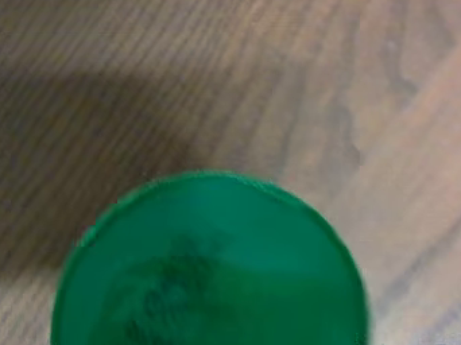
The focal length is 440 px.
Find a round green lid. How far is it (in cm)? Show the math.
Position in the image: (210, 321)
Opposite edges: (51, 322), (368, 322)
Size in the image = 368 - 51 = 317 px
True size ≈ 6.4 cm
Depth = focal length * true size / size in the image = 440 * 6.4 / 317 = 8.9 cm
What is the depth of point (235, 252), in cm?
8.8
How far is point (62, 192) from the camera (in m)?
0.170
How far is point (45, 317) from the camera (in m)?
0.167
